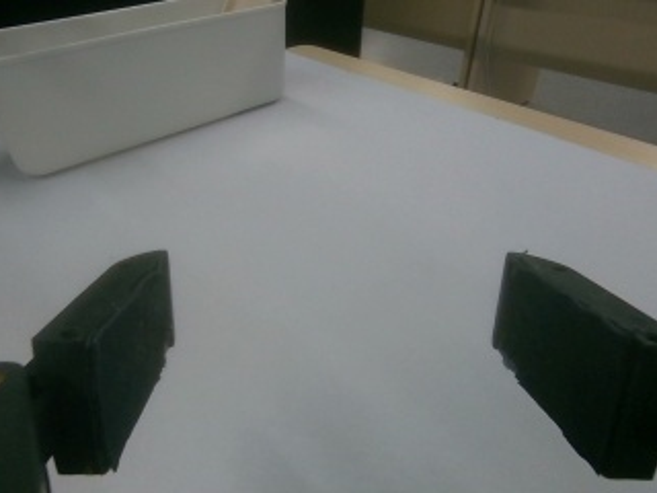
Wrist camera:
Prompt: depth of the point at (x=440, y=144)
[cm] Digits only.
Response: 38.8

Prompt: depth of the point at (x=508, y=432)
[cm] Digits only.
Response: 18.7

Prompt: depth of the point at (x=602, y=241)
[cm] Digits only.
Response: 28.5

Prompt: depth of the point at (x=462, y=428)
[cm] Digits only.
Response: 18.8

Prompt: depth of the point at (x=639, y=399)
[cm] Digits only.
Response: 6.9

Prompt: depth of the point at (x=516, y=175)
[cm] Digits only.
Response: 34.9

